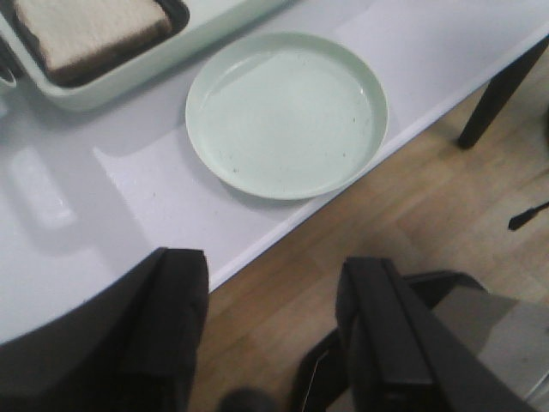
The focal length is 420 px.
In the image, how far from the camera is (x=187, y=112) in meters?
0.38

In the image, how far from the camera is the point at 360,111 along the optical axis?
15.81 inches

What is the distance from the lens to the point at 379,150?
36.6 cm

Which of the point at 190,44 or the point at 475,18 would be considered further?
the point at 475,18

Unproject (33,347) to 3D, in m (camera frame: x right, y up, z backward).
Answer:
(-0.039, -0.026, -0.069)

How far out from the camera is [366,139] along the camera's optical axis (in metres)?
0.39

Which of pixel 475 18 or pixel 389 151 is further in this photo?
pixel 475 18

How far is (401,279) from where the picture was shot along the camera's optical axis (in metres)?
0.10

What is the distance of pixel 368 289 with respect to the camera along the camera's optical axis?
0.10 metres

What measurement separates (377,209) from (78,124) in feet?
2.98

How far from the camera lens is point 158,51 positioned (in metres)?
0.37

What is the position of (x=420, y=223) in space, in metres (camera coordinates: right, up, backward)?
(0.398, -0.100, -1.154)

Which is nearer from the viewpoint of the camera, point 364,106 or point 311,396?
point 364,106

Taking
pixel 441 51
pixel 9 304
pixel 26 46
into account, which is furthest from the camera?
pixel 441 51

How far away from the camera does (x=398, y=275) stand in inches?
4.09

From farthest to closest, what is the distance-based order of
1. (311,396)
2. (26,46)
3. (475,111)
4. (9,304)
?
(475,111)
(311,396)
(26,46)
(9,304)

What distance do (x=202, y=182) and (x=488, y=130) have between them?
1.13 meters

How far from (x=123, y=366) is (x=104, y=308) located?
1.2 cm

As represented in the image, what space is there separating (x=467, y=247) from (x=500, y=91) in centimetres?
41.5

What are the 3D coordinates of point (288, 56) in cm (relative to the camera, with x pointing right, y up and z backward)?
(1.4, 13.3, -43.0)

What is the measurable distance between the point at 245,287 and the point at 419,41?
0.81 metres

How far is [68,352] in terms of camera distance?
2.67 inches

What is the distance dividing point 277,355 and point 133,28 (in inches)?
34.68
